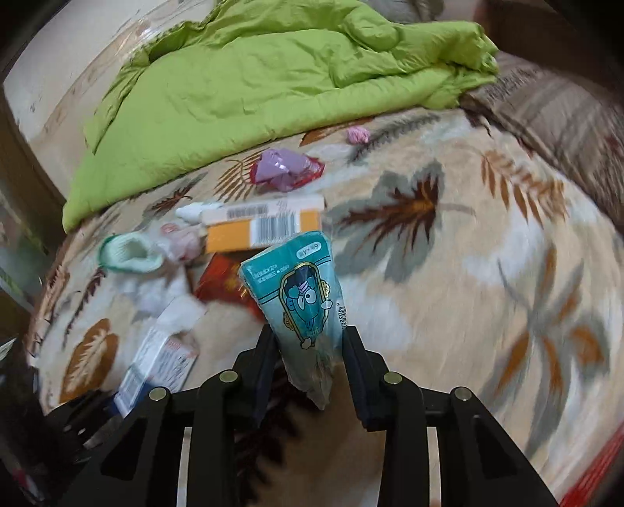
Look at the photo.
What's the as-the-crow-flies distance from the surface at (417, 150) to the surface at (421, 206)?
Estimated: 112 mm.
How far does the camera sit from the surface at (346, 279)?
Roughly 183 mm from the viewpoint.
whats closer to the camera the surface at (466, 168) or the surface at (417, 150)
The surface at (466, 168), I think.
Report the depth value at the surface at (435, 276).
It's about 160 mm away.
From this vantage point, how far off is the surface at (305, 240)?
About 120 mm.
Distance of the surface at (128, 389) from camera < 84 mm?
No.
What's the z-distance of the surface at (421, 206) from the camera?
Roughly 206 mm from the viewpoint.
